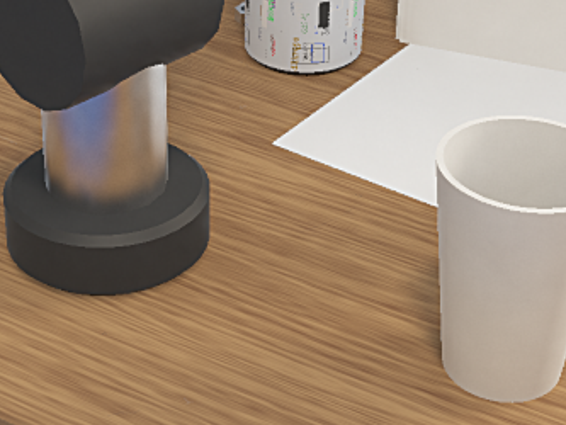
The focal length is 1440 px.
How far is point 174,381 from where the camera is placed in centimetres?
64.4

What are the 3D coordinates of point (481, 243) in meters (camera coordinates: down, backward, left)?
(0.013, -0.588, -0.081)

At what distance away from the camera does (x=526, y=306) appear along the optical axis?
60.2cm

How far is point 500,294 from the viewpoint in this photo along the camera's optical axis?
600mm

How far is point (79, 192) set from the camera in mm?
684

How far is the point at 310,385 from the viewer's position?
64.5cm

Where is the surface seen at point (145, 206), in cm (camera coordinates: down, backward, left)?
(-0.3, -69.5, 6.6)

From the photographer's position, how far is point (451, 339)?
636mm

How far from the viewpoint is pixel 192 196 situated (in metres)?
0.704

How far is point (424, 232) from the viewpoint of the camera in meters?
0.746

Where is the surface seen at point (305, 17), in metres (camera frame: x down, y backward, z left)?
(-0.116, -0.855, -0.013)

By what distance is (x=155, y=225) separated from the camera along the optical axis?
68.3 centimetres
